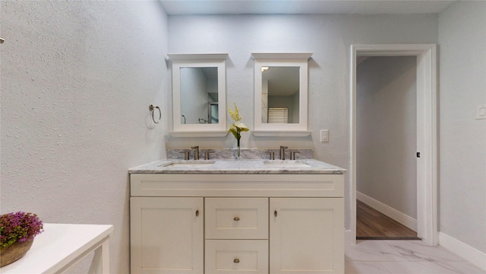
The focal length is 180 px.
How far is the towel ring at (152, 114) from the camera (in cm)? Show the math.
Edges: (151, 104), (156, 124)
True size ≈ 17.6 cm
Size in the image = √((156 − 151)² + (124 − 104)²) = 21 px
Distance = focal length × true size ÷ size in the image = 180 × 17.6 ÷ 21 = 150.9 cm
